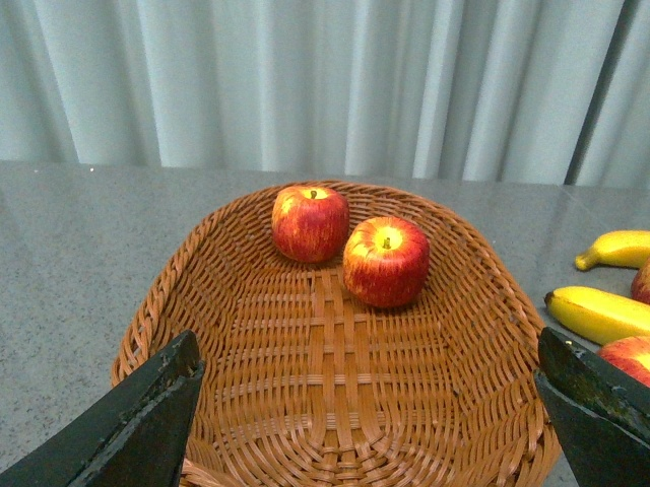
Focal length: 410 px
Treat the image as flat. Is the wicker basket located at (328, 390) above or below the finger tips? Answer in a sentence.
The wicker basket located at (328, 390) appears below the finger tips in the image.
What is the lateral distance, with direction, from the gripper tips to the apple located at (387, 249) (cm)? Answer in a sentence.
Measured sideways from the fingers, the position of the apple located at (387, 249) is 3.8 centimeters to the right.
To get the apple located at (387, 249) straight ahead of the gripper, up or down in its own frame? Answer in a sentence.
For pointing at the apple located at (387, 249), the required vertical shift in the gripper's frame is down.
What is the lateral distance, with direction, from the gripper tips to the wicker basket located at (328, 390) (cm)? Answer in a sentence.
Measured sideways from the fingers, the position of the wicker basket is 0.6 centimeters to the left.
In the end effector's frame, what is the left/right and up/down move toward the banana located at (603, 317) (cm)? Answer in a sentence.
In the gripper's frame, pointing the fingers straight at the banana located at (603, 317) calls for a shift of 20.8 centimeters to the right and 13.2 centimeters down.
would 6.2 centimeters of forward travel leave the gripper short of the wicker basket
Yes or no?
yes
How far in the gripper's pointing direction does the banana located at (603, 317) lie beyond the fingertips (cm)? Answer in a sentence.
The fingertips would come level with the banana located at (603, 317) after a forward move of 16.6 centimeters.
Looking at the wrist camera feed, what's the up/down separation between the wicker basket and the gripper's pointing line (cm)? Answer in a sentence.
The gripper's vertical error to the wicker basket, expressed in its own frame, is 14.1 centimeters down.
